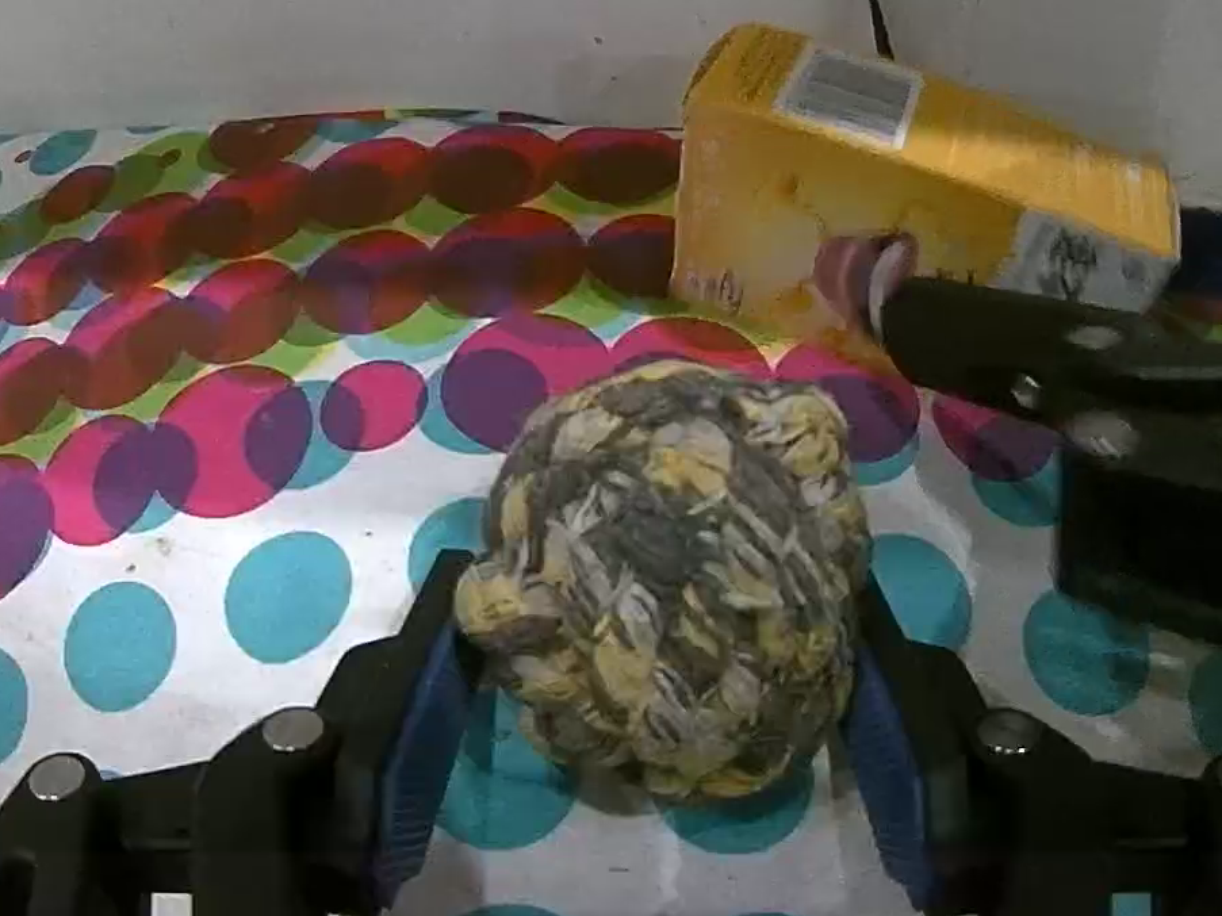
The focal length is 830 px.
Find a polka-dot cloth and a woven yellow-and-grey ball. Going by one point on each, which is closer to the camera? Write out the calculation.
Polka-dot cloth: at (133, 424), depth ≈ 14.6 cm
Woven yellow-and-grey ball: at (659, 587), depth ≈ 8.1 cm
Comparison: 8.1 < 14.6
Closer: woven yellow-and-grey ball
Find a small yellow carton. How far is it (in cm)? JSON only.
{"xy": [832, 172], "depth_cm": 12.9}
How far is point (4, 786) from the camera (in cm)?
9.6
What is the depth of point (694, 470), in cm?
8.5
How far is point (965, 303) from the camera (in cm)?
11.6
